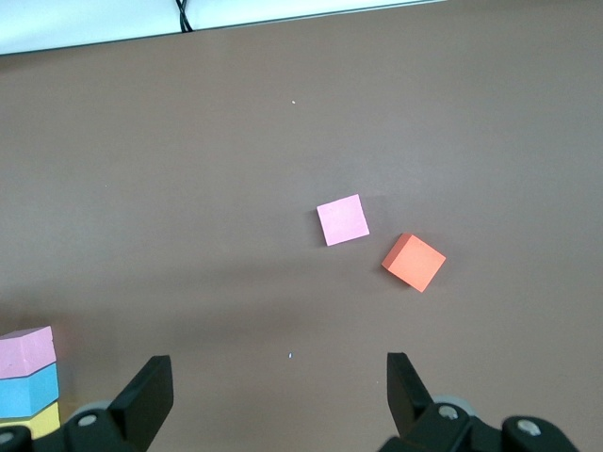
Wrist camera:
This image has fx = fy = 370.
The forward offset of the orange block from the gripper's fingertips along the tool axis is 35.5 cm.
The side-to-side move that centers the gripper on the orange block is 17.1 cm right.
